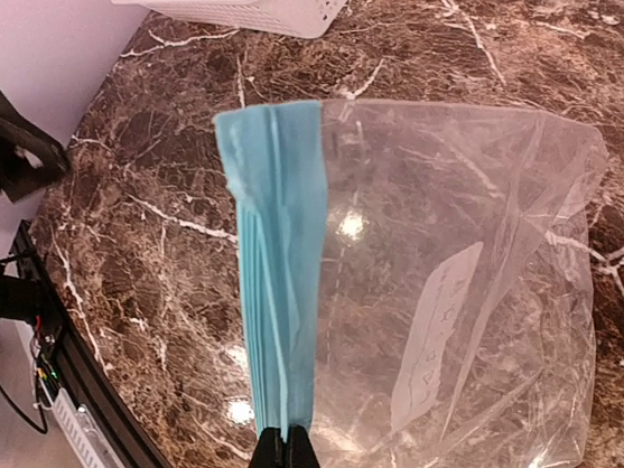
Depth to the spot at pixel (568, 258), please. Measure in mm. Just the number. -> 207
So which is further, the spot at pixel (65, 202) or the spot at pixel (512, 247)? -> spot at pixel (65, 202)
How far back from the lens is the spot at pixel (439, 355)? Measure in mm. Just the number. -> 226
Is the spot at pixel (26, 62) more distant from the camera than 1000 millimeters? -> No.
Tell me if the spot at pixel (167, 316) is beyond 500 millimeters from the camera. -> No.
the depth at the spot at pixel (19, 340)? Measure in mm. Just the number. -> 478
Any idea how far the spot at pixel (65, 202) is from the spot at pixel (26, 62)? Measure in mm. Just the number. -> 254
